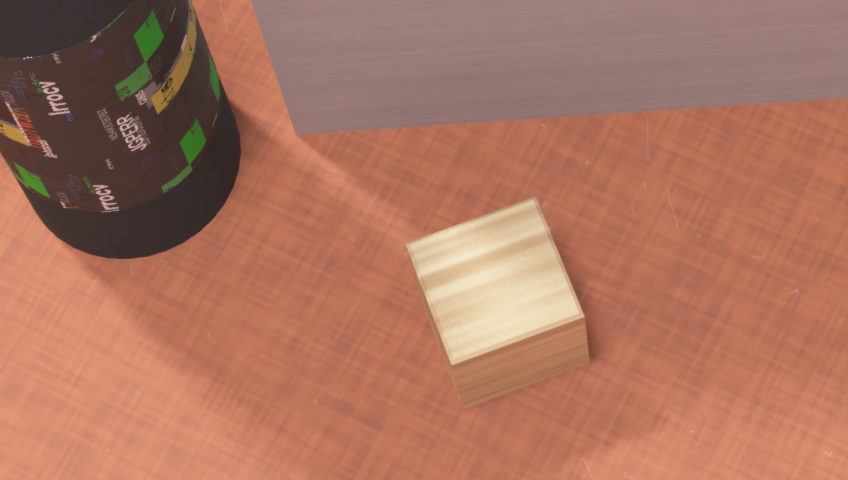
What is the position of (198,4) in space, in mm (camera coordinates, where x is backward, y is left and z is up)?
(-921, 80, 83)

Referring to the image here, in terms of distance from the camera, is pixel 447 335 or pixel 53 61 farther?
pixel 447 335

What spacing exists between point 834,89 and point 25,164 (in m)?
0.270

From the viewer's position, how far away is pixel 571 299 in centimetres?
81.6

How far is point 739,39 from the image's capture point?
0.841m

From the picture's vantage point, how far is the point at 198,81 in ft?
2.708

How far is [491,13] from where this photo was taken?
821 mm

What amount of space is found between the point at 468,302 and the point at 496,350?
18 millimetres

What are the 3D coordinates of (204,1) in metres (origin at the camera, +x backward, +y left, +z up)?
(-0.922, 0.077, 0.084)

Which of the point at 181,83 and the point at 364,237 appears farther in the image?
the point at 364,237

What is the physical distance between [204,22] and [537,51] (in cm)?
13.6

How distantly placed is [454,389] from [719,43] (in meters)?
0.142

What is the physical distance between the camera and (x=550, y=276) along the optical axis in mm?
820

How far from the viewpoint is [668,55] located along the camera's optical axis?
85.0 cm

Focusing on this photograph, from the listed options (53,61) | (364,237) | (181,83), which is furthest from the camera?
(364,237)

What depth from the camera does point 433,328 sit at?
85.1 centimetres

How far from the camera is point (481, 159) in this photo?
887mm
